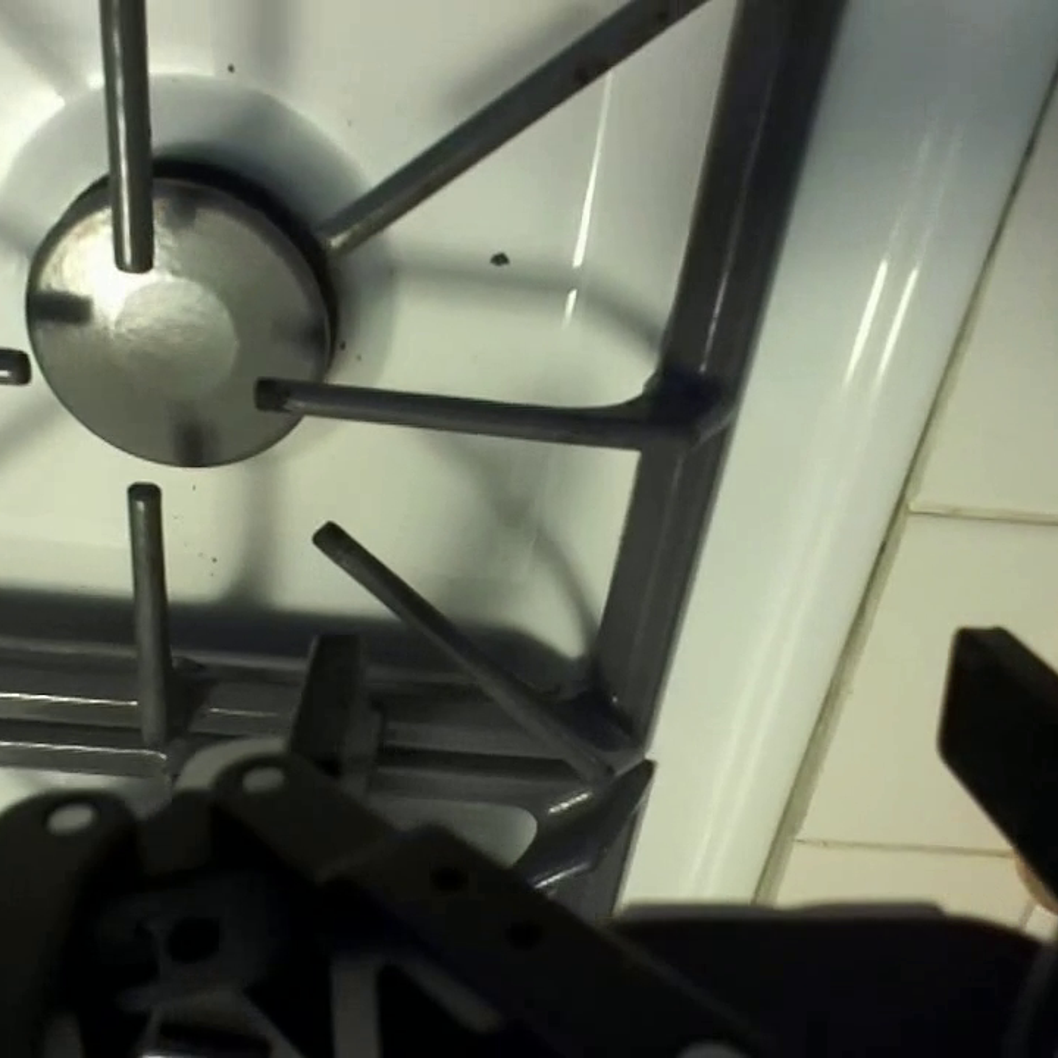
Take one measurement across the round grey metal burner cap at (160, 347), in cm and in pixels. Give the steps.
Real size ≈ 6.8 cm
Edge pixels: (105, 441), (248, 200)
Size in pixels = √((248 - 105)² + (441 - 200)²) = 280 px
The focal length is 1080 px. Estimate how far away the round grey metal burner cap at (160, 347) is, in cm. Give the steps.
Distance = focal length · real size / size in pixels = 1080 · 6.8 / 280 = 26.2 cm
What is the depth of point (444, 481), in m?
0.30
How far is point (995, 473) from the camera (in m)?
0.27
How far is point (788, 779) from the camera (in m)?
0.32
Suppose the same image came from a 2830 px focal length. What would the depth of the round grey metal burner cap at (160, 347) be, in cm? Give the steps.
Distance = focal length · real size / size in pixels = 2830 · 6.8 / 280 = 68.7 cm
